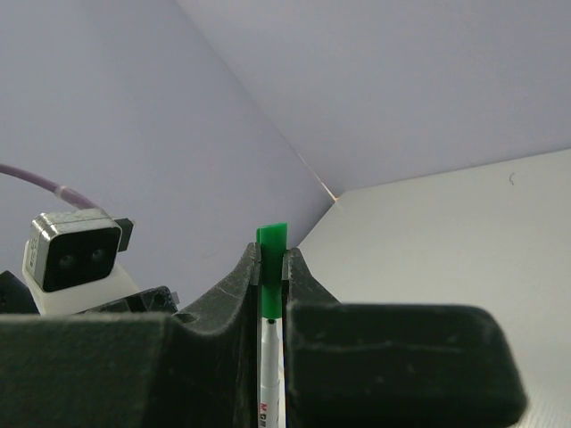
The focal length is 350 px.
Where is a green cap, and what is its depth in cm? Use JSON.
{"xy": [272, 236], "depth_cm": 14.3}
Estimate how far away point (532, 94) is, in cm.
51.8
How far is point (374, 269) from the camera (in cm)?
61.4
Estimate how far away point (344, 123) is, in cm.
80.6
